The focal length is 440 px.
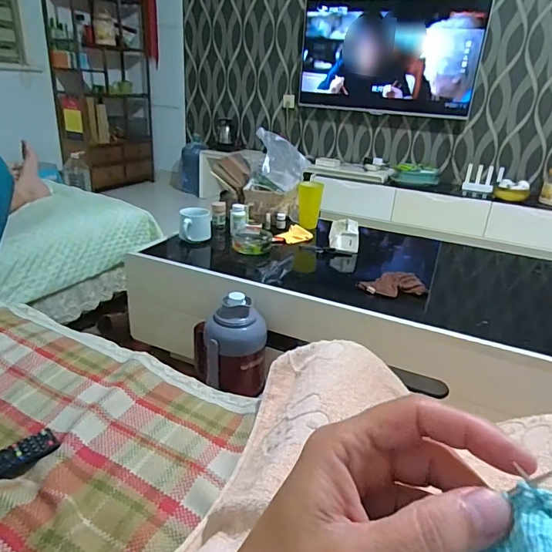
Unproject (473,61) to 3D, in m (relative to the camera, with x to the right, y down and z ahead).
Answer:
(1.077, -1.169, 2.403)

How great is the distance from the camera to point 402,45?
2.500m

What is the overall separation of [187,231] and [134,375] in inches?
27.44

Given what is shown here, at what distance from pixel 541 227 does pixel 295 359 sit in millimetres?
2240

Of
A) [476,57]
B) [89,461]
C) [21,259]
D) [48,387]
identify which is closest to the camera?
[89,461]

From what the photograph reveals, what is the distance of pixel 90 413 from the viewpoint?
63.8 centimetres

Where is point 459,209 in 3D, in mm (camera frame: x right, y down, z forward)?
(1073, -389, 2575)

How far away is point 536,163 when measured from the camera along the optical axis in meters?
2.493

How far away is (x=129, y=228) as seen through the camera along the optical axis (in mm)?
1604

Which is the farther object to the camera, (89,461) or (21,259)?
(21,259)

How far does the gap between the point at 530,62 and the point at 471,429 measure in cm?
277.7

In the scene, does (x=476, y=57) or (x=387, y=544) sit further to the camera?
(x=476, y=57)

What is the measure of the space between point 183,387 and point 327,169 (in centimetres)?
231.8

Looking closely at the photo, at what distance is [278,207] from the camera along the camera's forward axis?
156.4 cm

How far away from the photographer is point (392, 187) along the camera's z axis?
2.640 m

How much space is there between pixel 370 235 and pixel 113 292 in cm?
177.4

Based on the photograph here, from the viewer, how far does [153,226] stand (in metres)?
1.684

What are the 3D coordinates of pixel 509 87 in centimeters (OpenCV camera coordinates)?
(128.5, -103.5, 242.4)

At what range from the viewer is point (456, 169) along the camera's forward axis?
269.5 centimetres

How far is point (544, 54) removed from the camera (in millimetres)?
2301

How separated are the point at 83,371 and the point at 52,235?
788mm

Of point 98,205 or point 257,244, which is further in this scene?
point 98,205

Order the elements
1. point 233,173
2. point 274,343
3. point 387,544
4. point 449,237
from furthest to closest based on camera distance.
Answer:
point 449,237, point 233,173, point 274,343, point 387,544
